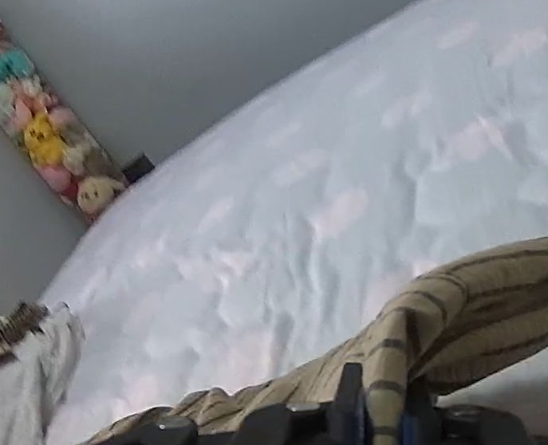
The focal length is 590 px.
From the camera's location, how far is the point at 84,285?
0.961 m

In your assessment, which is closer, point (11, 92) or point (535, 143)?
point (535, 143)

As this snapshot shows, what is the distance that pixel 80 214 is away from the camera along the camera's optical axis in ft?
7.109

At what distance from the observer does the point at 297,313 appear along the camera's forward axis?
473 mm

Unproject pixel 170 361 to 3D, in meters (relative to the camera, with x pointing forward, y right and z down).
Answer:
(0.557, -0.103, 0.132)

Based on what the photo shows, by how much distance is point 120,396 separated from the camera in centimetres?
57.0

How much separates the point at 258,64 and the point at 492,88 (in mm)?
1363

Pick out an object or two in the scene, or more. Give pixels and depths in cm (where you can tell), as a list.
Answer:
- striped garment (491,316)
- bedspread (475,116): 51.7 cm

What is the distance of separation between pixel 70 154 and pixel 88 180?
0.392ft

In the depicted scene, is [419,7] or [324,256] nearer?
[324,256]

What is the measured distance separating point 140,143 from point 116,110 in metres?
0.152

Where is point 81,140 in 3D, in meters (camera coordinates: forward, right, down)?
(2.116, -0.721, -0.300)

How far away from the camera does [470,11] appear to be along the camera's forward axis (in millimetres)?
763

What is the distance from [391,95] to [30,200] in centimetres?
172.5

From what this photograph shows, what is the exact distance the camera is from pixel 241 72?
186.1 centimetres

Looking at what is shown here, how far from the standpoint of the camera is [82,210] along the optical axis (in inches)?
84.19

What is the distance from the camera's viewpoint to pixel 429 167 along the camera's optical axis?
0.505 m

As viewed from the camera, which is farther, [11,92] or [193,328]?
[11,92]
